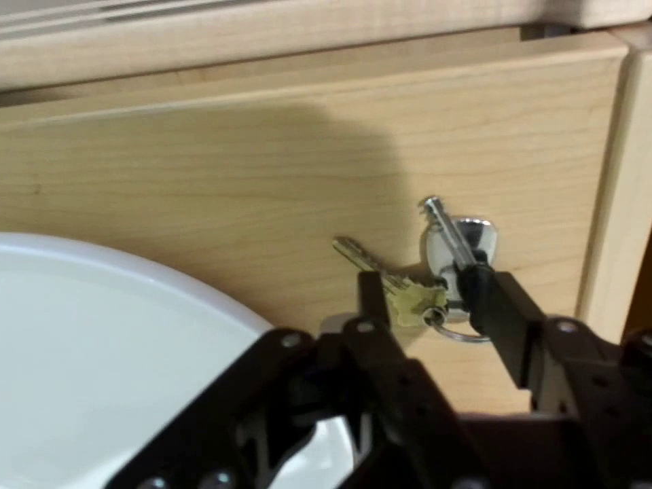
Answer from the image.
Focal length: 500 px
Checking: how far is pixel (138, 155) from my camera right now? Approx. 17.8 cm.
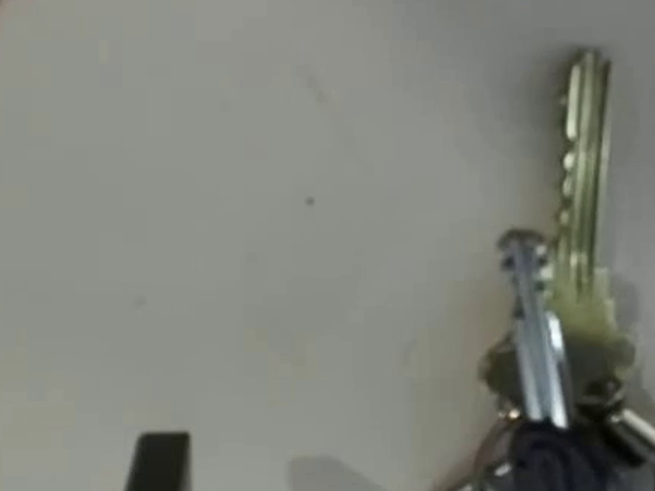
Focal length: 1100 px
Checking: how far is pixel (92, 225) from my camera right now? Approx. 17.1 cm.
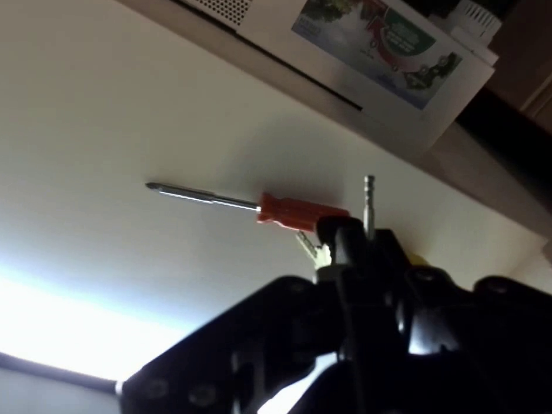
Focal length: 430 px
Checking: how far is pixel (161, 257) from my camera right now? Approx. 44.7 cm.
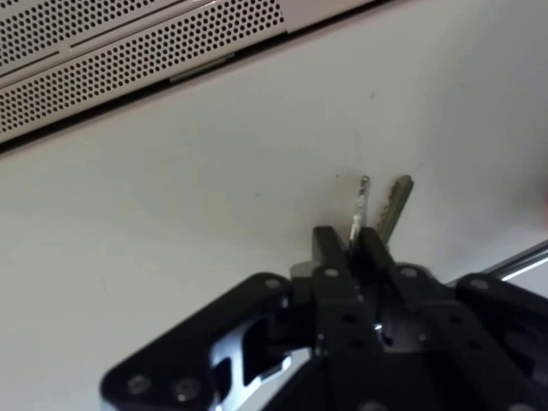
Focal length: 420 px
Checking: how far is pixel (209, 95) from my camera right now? Approx. 14.8 cm.
